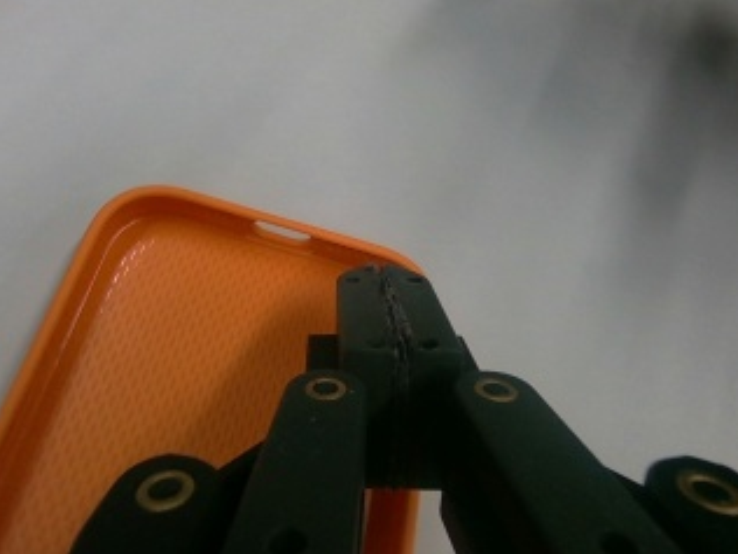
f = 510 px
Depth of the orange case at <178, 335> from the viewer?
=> 104 millimeters.
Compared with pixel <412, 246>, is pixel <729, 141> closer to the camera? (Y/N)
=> N.
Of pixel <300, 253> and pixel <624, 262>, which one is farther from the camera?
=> Pixel <624, 262>.
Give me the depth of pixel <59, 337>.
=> 98 millimeters.
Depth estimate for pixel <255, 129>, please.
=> 134 millimeters.
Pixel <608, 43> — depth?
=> 191 millimeters.
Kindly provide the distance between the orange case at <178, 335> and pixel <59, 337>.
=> 23 millimeters.
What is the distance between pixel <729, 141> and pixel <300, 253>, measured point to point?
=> 164 millimeters.
